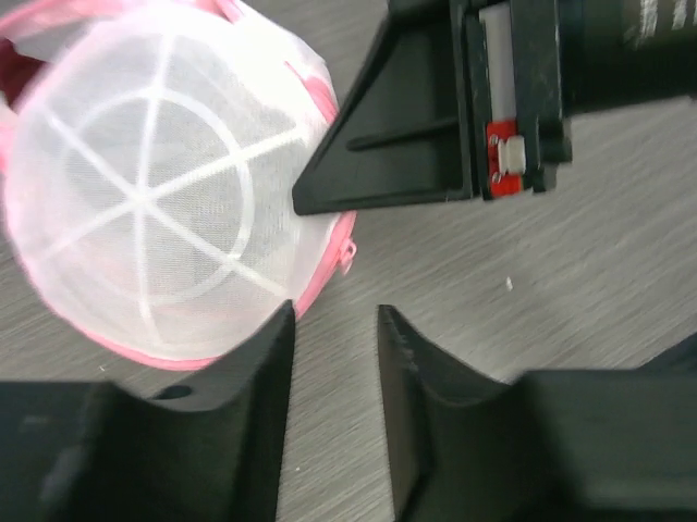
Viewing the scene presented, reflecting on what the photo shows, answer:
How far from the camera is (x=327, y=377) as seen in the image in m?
0.287

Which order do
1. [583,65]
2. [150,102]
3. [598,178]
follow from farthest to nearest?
[598,178]
[150,102]
[583,65]

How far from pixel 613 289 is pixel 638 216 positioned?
0.209 feet

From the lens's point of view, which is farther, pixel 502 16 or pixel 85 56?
pixel 85 56

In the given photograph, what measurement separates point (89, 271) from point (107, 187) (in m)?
0.036

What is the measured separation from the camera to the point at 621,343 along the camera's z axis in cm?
30.7

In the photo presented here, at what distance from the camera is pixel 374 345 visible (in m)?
0.294

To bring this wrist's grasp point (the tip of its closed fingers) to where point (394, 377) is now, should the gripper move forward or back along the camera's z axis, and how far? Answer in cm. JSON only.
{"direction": "back", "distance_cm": 5.5}

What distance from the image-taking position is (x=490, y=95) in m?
0.118

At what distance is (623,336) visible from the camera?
0.308m

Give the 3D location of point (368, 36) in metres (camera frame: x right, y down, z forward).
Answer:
(0.015, -0.183, 0.342)

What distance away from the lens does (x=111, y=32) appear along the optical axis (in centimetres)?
17.1

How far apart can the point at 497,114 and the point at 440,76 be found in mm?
29

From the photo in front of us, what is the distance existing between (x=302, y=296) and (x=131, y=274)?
0.236ft

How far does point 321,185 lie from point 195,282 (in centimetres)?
6.8

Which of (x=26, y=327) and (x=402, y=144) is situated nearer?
(x=402, y=144)

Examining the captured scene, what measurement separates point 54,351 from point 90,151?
17.6 centimetres

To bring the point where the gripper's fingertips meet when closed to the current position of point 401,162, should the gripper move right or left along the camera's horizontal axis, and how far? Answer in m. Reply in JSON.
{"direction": "right", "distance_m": 0.021}

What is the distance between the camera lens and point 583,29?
10.6cm

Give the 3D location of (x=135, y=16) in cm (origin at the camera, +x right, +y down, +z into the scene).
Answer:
(-8.7, -10.1, 17.3)

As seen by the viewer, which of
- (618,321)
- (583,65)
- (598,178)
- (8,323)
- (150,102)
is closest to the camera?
(583,65)

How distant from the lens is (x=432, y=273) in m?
0.307

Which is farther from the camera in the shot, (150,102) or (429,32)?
(150,102)

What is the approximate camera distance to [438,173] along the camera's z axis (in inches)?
5.62

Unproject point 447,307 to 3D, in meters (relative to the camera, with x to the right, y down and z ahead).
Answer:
(0.069, 0.031, 0.303)

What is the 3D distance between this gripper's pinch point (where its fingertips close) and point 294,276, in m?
0.045

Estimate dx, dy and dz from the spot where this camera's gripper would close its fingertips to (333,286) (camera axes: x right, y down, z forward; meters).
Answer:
(-0.008, -0.002, 0.151)
